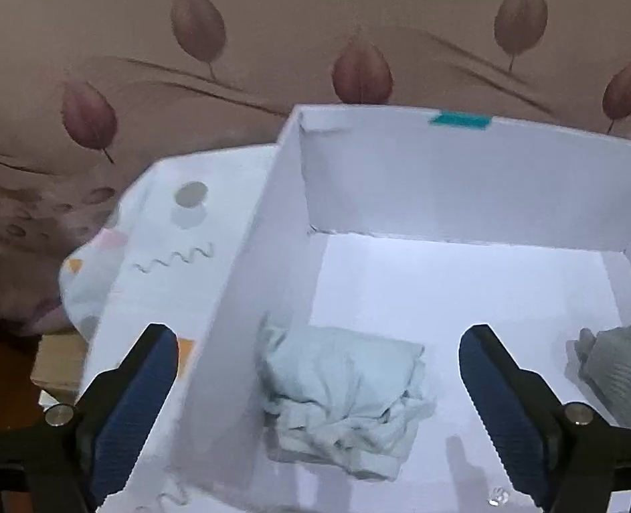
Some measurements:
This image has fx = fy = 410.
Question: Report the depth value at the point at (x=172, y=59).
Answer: about 351 mm

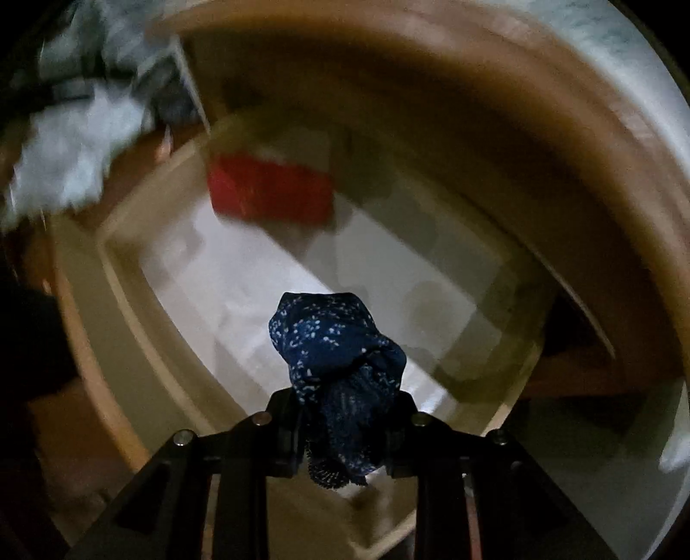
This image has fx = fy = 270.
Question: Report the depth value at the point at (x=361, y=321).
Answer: about 99 mm

